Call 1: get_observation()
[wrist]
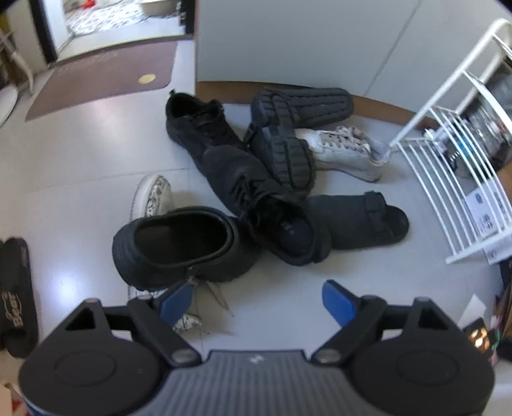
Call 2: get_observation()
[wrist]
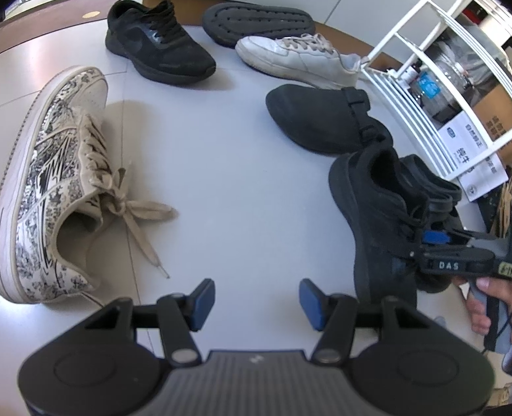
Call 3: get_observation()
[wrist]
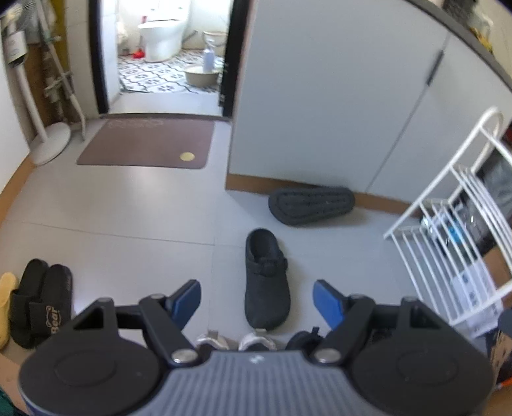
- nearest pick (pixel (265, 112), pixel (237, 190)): pixel (265, 112)
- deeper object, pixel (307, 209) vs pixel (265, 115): pixel (307, 209)
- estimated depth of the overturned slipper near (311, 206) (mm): 761
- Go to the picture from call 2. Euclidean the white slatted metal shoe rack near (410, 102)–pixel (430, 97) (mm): 161
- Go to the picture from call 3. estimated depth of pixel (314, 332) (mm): 474
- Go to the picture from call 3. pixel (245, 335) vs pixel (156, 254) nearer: pixel (245, 335)
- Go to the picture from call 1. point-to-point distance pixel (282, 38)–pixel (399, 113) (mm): 525
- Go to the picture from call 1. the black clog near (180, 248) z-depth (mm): 330
